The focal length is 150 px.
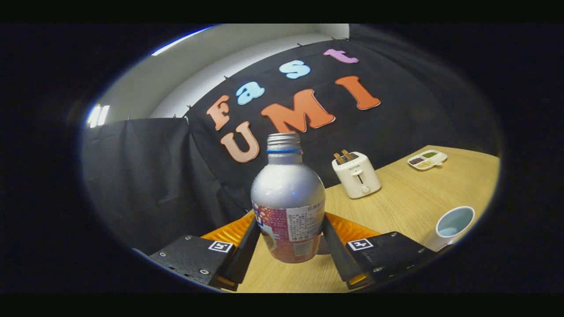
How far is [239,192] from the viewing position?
3.131ft

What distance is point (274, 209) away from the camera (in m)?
0.098

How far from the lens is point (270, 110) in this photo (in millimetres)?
662

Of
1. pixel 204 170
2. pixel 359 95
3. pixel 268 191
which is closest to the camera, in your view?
pixel 268 191

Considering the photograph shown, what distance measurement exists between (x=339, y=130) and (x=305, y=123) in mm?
151

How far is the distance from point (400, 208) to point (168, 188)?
1.034m

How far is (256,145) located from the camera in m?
0.759

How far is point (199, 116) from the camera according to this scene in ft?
2.950

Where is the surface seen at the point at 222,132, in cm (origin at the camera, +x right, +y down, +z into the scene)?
(-40.7, -28.6, 84.0)

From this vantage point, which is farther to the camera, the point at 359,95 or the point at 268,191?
the point at 359,95

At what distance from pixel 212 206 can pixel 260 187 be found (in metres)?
0.942

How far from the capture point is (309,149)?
657 mm

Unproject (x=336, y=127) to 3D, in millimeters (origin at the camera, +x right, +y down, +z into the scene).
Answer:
(198, -222, 583)

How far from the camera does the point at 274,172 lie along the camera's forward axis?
10.6cm

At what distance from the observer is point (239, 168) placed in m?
0.875

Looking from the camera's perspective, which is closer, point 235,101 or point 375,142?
point 375,142

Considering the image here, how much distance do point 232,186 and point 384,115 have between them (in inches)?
40.41
